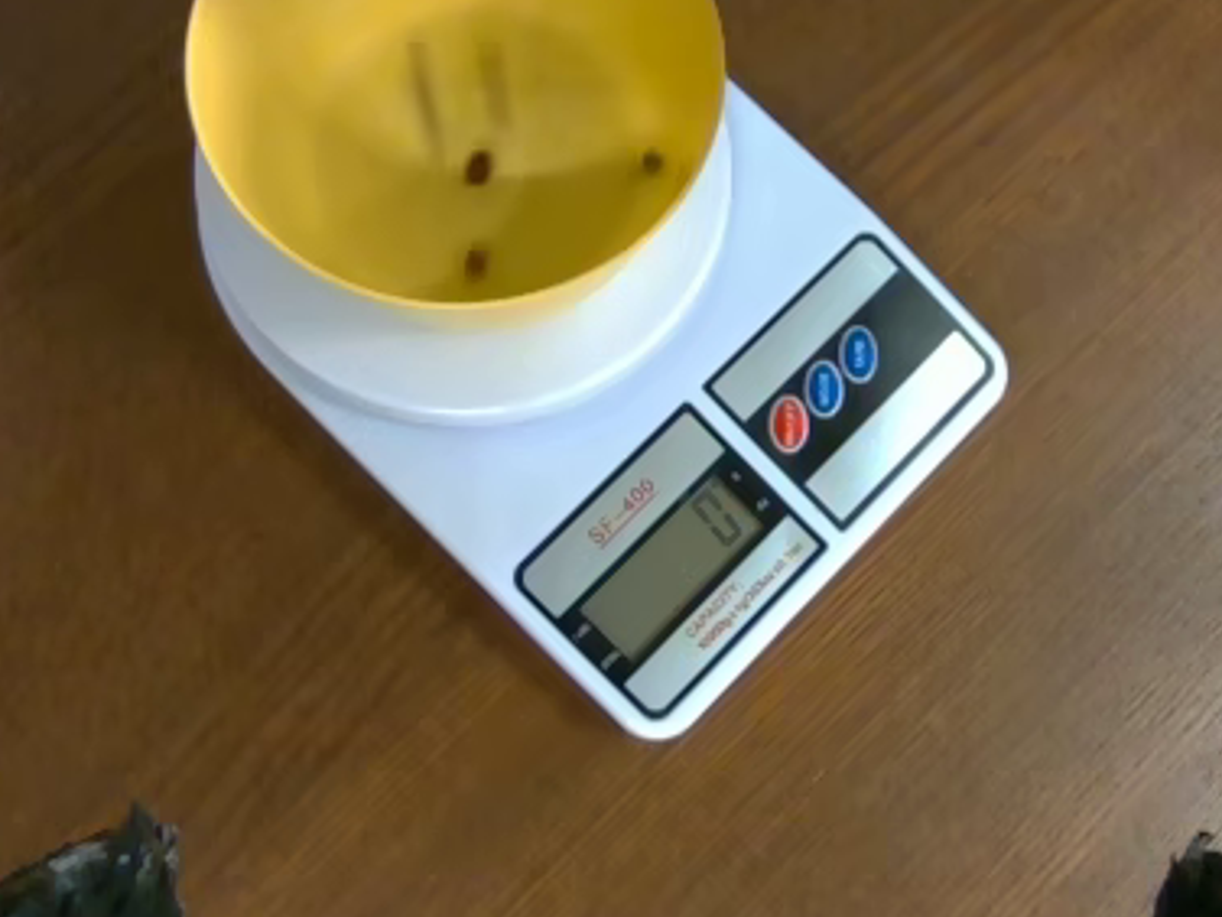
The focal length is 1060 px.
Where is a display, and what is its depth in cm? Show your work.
Position in the image: (697, 541)
Edges: (606, 635), (735, 502)
Apparent span = sqrt((735 - 606)**2 + (635 - 502)**2) = 185 px
Physical span ~ 5.0 cm
Distance = focal length * physical span / apparent span = 1060 * 5.0 / 185 = 28.6 cm
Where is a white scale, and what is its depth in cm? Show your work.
Position in the image: (654, 453)
Edges: (394, 494), (769, 119)
Apparent span = sqrt((769 - 394)**2 + (494 - 119)**2) = 530 px
Physical span ~ 15.1 cm
Distance = focal length * physical span / apparent span = 1060 * 15.1 / 530 = 30.2 cm
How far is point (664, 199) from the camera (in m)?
0.249
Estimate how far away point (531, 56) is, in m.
0.283
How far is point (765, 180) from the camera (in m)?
0.301
